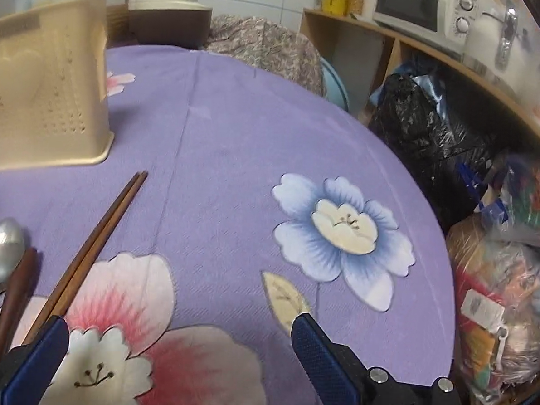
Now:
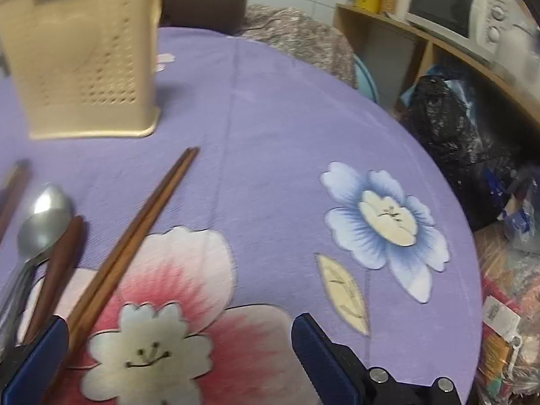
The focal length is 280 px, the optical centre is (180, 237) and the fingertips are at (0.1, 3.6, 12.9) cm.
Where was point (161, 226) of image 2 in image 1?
[107, 253]
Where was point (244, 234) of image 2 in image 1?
[188, 256]
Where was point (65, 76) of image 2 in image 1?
[18, 110]
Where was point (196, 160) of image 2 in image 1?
[144, 184]
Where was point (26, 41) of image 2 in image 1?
out of view
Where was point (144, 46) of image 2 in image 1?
[90, 77]
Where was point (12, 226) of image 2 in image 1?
out of view
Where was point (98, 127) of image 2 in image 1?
[53, 157]
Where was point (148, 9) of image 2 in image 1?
[92, 40]
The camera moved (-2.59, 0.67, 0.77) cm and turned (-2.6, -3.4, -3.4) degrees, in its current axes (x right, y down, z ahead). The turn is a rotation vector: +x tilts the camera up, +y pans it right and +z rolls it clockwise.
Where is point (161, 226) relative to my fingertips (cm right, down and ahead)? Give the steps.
Match in image 1: (107, 253)
Lens distortion: small
With the camera's turn undone = (107, 253) rotated by (2.6, 3.4, 3.4) degrees = (124, 236)
Disparity in x = 124 − 161 = -37 px
Pixels from centre = 124 − 180 = -56 px
Depth = (focal length × move right − pixels from centre × move ahead) ÷ disparity = (280 × (-2.59) − (-56) × 0.77) ÷ (-37) = (-725.2 − (-43.12)) ÷ (-37) = -682.08 ÷ (-37) = 18.4 cm
Right of the camera = (x − centre x) × depth ÷ focal length = (161 − 180) × 18.4 ÷ 280 = -1.2 cm
Down from the camera = (y − centre y) × depth ÷ focal length = (226 − 237) × 18.4 ÷ 280 = -0.7 cm
From the fingertips = (right, down, depth) − fingertips = (-1.2, -0.7, 18.4) − (0.1, 3.6, 12.9) = (-1.3, -4.3, 5.5) cm
Is that point where the fingertips would close? no
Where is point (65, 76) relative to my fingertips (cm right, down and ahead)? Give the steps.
Match in image 1: (18, 110)
Lens distortion: too large to triangulate
Depth by eye ≈ 19.3 cm
Right of the camera ≈ -9.7 cm
Down from the camera ≈ -13.6 cm
From the fingertips = (right, down, depth) − fingertips = (-9.7, -13.6, 19.3) − (0.1, 3.6, 12.9) = (-9.8, -17.2, 6.4) cm
Is that point where the fingertips would close? no
